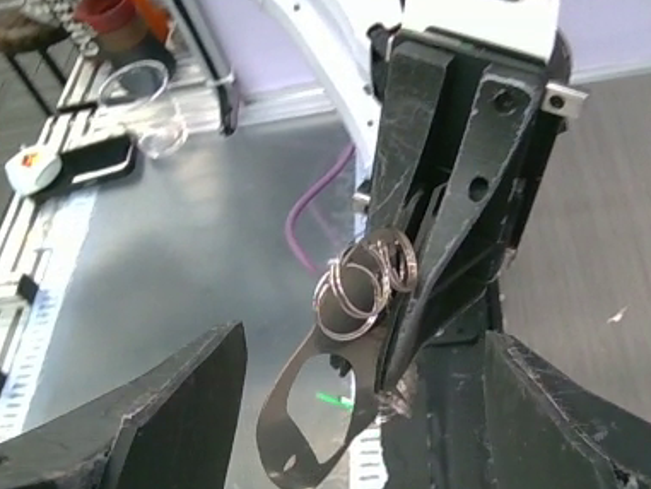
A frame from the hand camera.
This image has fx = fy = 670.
From the look of it, the spot at (641,40) is 0.772 m from the camera.
The camera is separated from the spot at (462,141) by 0.251 m.
Along the camera's viewing axis, the spot at (303,241) is 0.719 m out.
The camera sees the spot at (84,5) at a depth of 0.922 m.
